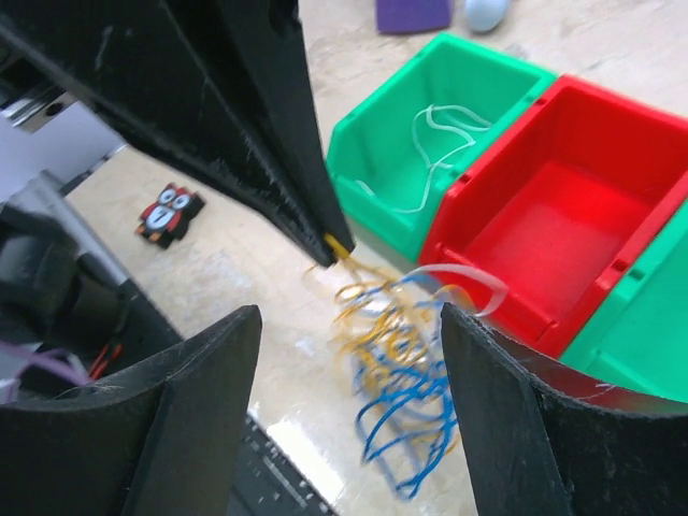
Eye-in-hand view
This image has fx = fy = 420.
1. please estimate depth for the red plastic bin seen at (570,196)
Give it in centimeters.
35.6
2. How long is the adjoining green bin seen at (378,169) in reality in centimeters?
18.0
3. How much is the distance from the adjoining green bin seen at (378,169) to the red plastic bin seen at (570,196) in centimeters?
17.3
